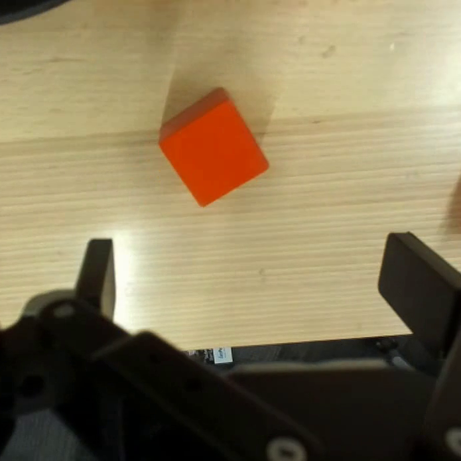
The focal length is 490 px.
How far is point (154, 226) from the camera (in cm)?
25.6
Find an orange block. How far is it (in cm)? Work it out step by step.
Position in the image: (206, 141)
Edges: (186, 109), (235, 188)
Apparent size = √((235 − 186)² + (188 − 109)²) = 93 px
Actual size ≈ 4.3 cm
Depth = focal length × actual size / apparent size = 490 × 4.3 / 93 = 22.7 cm
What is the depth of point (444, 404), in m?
0.076
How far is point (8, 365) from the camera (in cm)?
10.0
